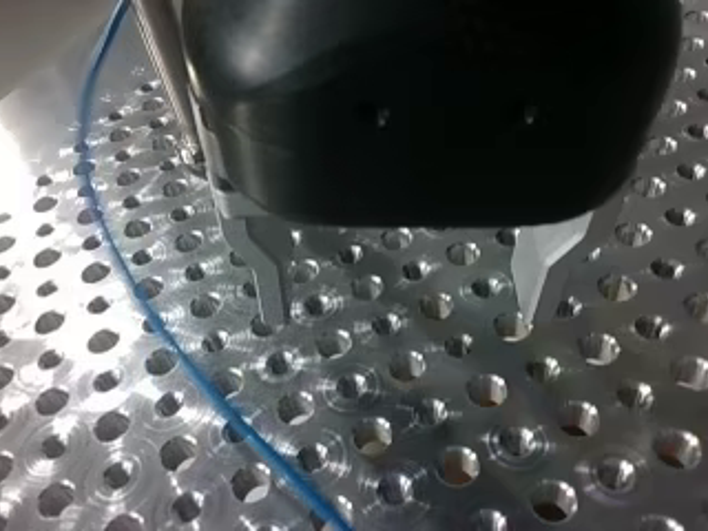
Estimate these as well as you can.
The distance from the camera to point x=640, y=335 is 15.9 centimeters.
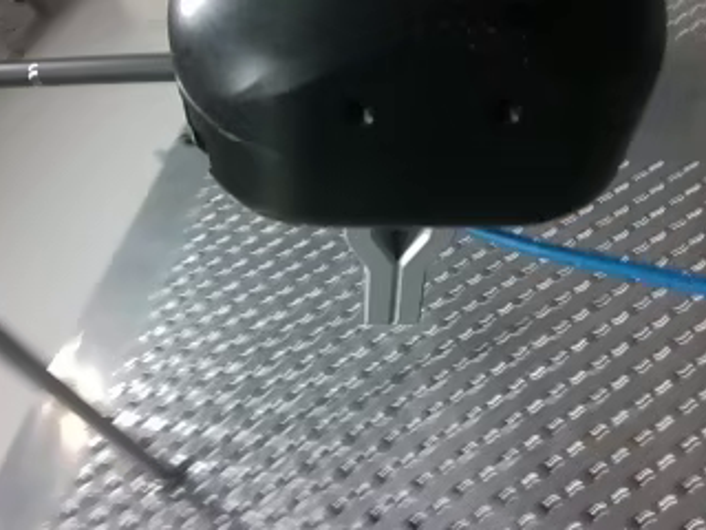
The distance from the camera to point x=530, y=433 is 33.7 centimeters.
